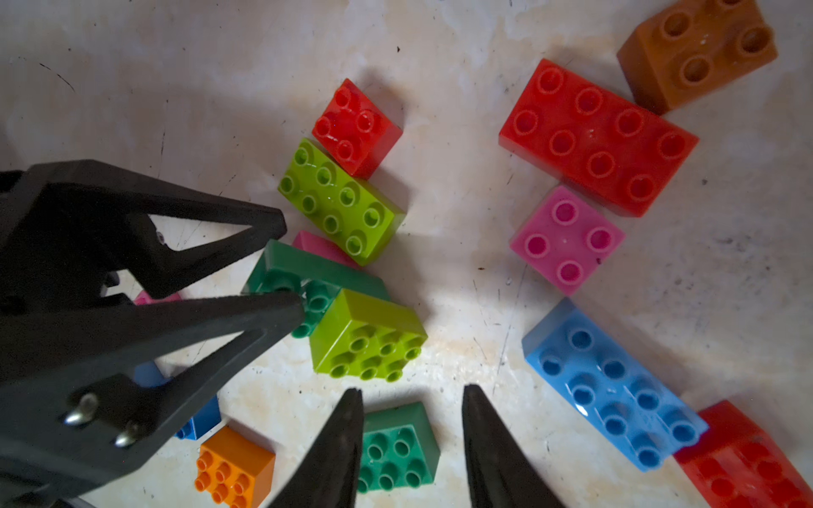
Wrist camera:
1. In the picture, does the path from the orange brick at pixel 235,466 to the long green block at pixel 360,219 go down or up?
up
2. Does the orange brick at pixel 235,466 need to be pushed right or left to be horizontally centred in the photo?
right
3. From the camera's point of view, does the orange brick at pixel 235,466 need to move closer or farther to get to the small glossy red block at pixel 605,145?
closer
